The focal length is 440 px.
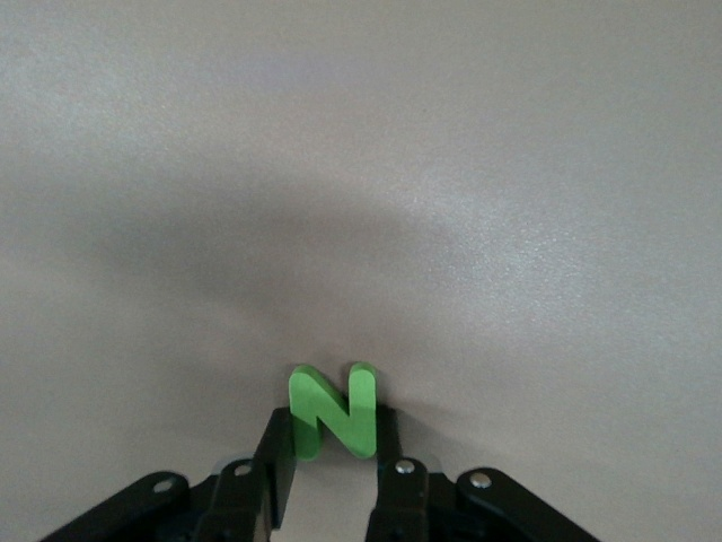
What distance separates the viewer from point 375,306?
6.03 inches

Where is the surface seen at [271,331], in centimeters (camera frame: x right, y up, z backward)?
(-3.3, -2.1, -15.4)

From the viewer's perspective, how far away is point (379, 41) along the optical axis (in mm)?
147

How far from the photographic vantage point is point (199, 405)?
6.17 inches

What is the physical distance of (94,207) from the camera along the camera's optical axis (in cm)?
15.2

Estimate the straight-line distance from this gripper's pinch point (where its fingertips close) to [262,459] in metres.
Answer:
0.04

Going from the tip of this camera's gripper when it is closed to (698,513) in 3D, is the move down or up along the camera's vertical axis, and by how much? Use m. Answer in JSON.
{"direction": "down", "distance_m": 0.027}

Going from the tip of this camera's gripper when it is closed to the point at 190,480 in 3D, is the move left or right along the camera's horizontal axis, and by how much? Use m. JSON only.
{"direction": "left", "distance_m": 0.053}

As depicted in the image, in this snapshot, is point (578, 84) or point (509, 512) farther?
point (578, 84)

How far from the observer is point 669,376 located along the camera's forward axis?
0.15 m

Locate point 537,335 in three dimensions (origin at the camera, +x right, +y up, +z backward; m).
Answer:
(0.061, -0.022, -0.153)

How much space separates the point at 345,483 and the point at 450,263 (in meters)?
0.09

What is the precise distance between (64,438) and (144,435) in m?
0.03

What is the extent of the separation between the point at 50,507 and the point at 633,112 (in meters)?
0.25

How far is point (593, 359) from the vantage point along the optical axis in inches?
6.05

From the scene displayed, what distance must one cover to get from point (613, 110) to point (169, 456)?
0.20 metres

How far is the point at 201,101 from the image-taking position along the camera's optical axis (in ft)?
0.49

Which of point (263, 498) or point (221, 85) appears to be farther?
point (221, 85)

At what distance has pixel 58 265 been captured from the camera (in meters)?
0.15

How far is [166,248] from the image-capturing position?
0.15 metres

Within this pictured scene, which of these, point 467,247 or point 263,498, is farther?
point 467,247

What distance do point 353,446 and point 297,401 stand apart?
2.4 cm

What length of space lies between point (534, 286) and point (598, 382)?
42mm

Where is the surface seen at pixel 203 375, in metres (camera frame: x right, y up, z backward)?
(-0.057, -0.037, -0.156)

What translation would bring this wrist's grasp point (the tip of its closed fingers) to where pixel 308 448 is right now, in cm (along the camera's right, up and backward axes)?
(-0.8, 0.0, 1.5)
